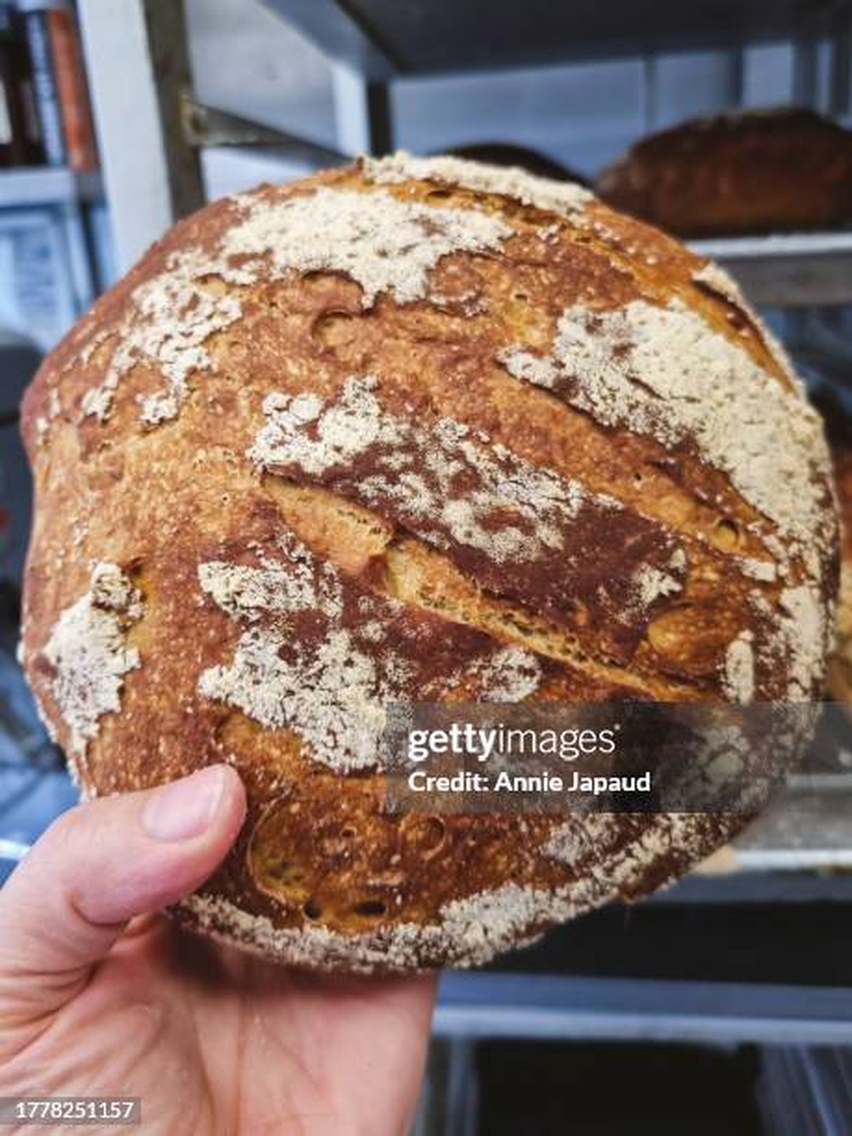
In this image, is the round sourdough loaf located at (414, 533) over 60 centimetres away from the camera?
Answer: No.
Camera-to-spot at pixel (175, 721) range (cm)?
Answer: Roughly 27.1 centimetres.
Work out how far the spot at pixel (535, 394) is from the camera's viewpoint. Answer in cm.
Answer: Roughly 28.1 centimetres.
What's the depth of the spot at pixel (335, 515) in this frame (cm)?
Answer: Roughly 27.6 centimetres.
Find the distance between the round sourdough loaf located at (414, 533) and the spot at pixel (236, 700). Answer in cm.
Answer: Roughly 5.2 centimetres.
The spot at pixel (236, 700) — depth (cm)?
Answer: Roughly 26.8 centimetres.
